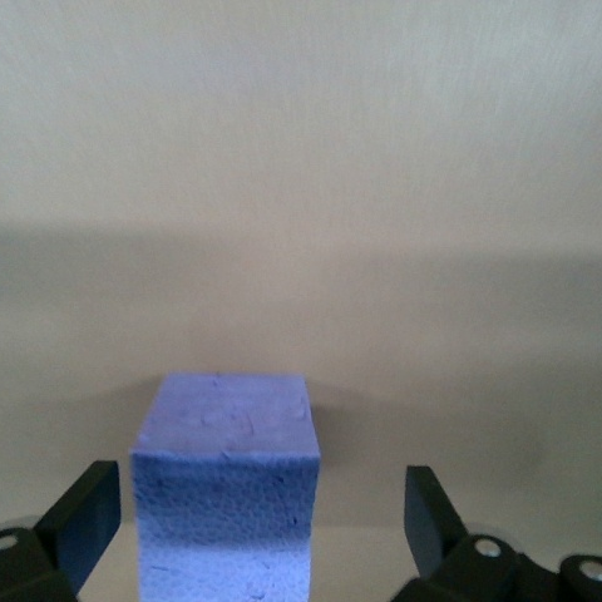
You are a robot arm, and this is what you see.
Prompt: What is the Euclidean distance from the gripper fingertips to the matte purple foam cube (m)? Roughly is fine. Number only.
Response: 0.03

